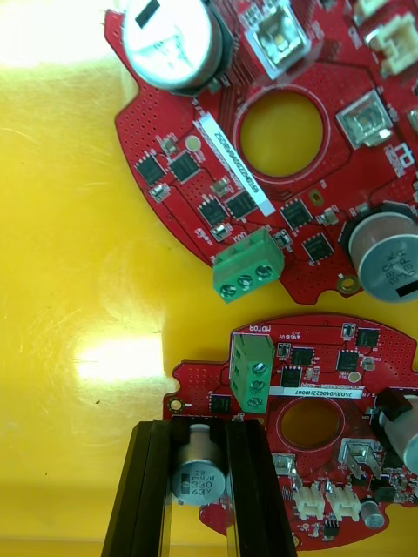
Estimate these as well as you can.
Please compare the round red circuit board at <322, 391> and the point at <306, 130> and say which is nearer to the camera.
The point at <306, 130>
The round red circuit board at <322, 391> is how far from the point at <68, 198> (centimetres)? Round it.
9 cm
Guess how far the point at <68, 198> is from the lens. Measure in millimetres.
94 mm
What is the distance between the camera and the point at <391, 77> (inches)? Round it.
3 in
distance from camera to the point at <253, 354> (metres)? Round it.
0.09 m
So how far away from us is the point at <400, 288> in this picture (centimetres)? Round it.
7 cm
